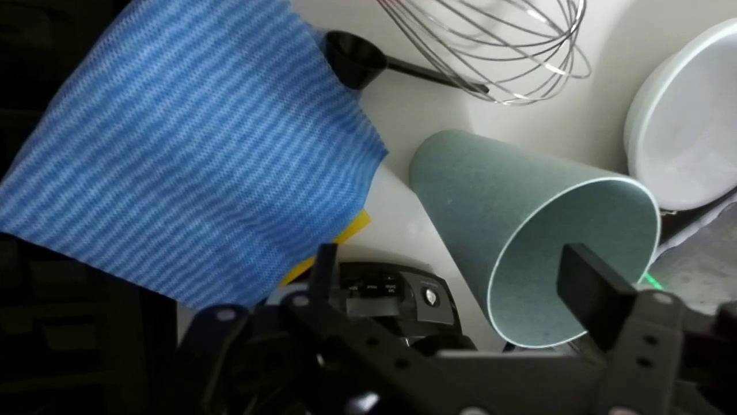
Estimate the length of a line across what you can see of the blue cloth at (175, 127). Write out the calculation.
Real span ≈ 15.4 cm
Edges: (64, 83), (363, 203)
Span in the image = √((363 - 64)² + (203 - 83)²) = 322 px
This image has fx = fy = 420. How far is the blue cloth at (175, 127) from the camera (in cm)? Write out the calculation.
Depth = focal length × real span / span in the image = 420 × 15.4 / 322 = 20.1 cm
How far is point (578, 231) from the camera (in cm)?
21.9
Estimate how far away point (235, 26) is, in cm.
19.0
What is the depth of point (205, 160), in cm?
20.4
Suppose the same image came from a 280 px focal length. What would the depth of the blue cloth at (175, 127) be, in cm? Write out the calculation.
Depth = focal length × real span / span in the image = 280 × 15.4 / 322 = 13.4 cm
